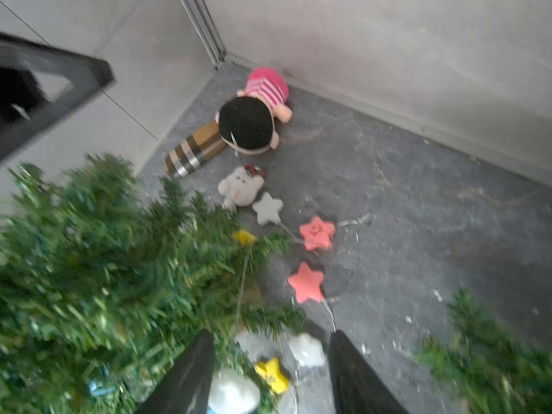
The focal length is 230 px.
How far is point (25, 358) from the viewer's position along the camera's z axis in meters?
0.117

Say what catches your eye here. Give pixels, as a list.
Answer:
- yellow lamp (244,236)

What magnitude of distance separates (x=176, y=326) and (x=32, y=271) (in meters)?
0.085

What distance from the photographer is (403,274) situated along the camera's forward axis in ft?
1.157

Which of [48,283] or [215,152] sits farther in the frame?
[215,152]

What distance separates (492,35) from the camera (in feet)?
0.863

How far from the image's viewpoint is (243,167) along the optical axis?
465mm

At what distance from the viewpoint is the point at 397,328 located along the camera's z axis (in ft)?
1.095

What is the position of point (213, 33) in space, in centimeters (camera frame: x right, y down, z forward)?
(-16.1, -41.5, 59.4)

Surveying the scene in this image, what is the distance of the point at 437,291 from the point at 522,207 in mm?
170

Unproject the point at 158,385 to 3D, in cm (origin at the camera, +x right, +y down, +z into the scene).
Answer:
(-3.3, 4.6, 6.4)

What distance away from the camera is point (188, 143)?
0.489 metres

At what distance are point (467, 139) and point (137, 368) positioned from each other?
51.2 cm

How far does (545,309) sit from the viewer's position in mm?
302

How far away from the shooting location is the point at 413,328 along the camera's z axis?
329mm

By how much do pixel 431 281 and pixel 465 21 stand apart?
0.309 metres

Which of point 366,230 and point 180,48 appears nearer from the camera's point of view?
point 366,230
